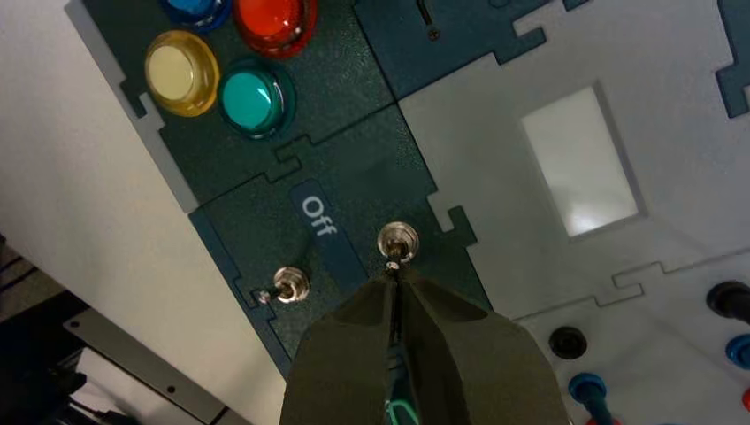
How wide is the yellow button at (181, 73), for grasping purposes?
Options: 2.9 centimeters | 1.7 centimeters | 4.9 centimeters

2.9 centimeters

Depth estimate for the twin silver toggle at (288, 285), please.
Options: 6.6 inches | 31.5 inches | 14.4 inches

6.6 inches

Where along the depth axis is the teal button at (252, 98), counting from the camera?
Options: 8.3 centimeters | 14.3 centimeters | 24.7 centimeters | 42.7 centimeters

14.3 centimeters

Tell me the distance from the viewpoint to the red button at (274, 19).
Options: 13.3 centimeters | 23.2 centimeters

13.3 centimeters

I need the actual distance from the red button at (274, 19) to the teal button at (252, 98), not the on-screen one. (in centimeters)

2.9 centimeters

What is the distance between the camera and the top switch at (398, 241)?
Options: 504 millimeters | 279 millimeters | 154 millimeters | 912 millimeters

154 millimeters

